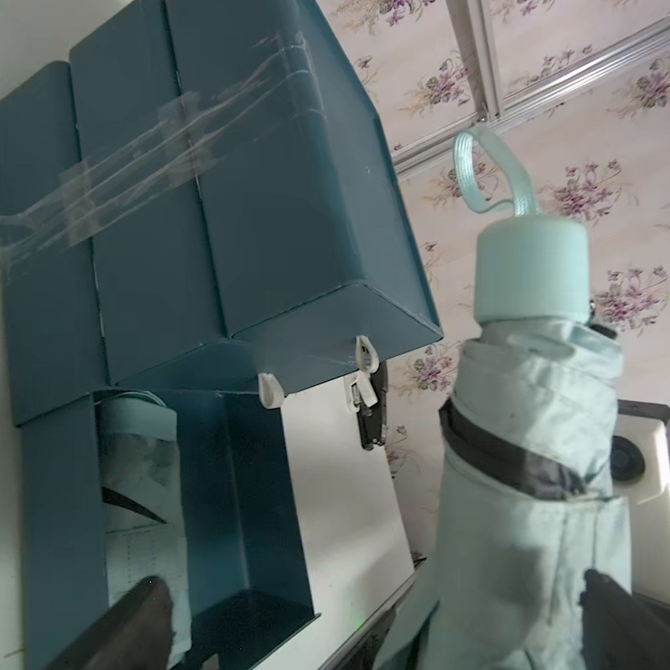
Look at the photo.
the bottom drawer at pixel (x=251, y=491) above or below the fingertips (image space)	Above
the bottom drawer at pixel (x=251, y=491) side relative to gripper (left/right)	Left
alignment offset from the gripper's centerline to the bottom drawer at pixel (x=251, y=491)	Left 119 mm / down 202 mm
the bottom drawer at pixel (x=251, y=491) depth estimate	401 mm
